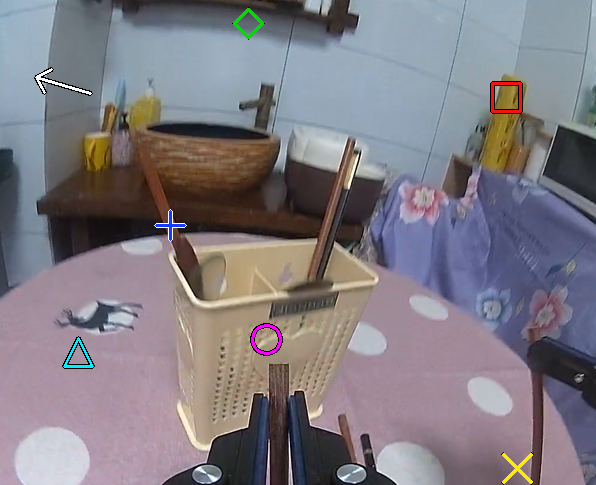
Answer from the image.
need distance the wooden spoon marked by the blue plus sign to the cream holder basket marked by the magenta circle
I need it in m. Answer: 0.099 meters
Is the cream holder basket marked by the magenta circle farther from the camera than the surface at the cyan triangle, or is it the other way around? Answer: The surface at the cyan triangle
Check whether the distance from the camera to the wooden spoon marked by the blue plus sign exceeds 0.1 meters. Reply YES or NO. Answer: YES
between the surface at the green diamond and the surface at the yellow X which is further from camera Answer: The surface at the green diamond
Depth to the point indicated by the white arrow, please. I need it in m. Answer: 0.638 meters
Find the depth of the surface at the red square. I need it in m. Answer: 1.041 meters
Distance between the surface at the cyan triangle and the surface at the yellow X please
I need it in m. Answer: 0.494 meters
